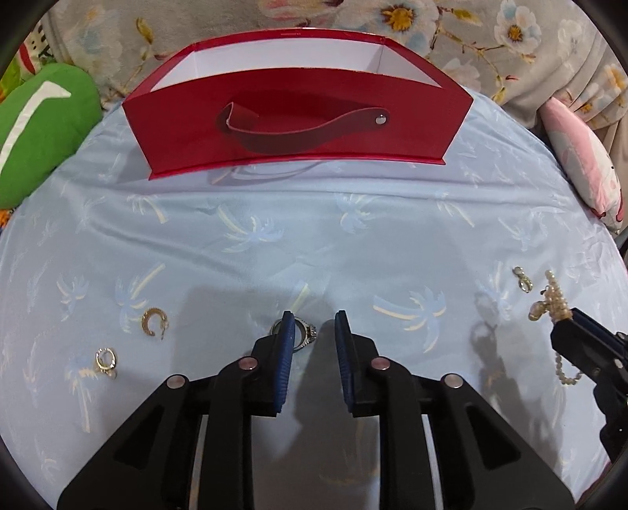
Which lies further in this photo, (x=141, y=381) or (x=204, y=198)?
(x=204, y=198)

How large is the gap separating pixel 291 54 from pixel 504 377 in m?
0.48

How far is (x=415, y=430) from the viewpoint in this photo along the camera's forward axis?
0.151ft

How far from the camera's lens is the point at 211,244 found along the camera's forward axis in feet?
0.51

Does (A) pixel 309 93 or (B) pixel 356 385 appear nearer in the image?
(B) pixel 356 385

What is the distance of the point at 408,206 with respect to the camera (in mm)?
189

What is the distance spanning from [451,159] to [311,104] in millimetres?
194

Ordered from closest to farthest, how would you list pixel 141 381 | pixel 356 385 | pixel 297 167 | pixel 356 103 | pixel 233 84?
1. pixel 356 385
2. pixel 141 381
3. pixel 233 84
4. pixel 356 103
5. pixel 297 167

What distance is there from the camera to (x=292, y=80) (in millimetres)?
148

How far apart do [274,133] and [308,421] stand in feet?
0.59

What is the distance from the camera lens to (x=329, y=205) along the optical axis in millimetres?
183

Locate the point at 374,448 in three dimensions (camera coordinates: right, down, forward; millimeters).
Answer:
(31, 99, 92)

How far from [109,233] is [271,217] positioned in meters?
0.15

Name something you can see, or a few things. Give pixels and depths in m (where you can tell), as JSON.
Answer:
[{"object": "pink pillow", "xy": [581, 157]}, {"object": "pale blue cloth", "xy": [314, 243], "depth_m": 0.162}, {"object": "gold C-shaped earring", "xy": [154, 322], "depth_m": 0.121}, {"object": "gold hoop earring", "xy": [106, 360]}, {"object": "silver ring", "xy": [305, 332]}, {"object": "green cushion", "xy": [43, 126]}]

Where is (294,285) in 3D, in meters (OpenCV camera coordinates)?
(-0.011, 0.018, 0.144)

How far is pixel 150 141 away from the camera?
16.6cm

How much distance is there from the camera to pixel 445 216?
18.8cm

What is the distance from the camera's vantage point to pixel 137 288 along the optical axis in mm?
132
